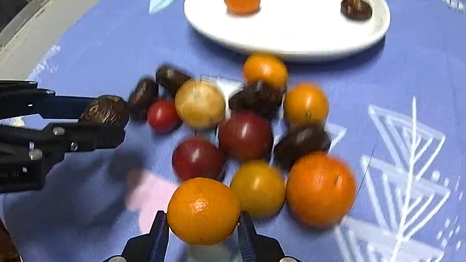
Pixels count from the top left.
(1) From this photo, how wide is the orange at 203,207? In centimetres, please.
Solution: 3.3 centimetres
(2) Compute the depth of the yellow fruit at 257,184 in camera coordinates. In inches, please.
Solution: 5.6 inches
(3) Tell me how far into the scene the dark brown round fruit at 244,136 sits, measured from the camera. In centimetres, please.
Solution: 15.9 centimetres
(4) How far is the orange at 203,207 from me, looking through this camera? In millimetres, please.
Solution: 107 millimetres
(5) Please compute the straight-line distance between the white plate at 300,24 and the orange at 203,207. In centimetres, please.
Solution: 24.1 centimetres
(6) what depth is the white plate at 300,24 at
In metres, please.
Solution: 0.229 metres
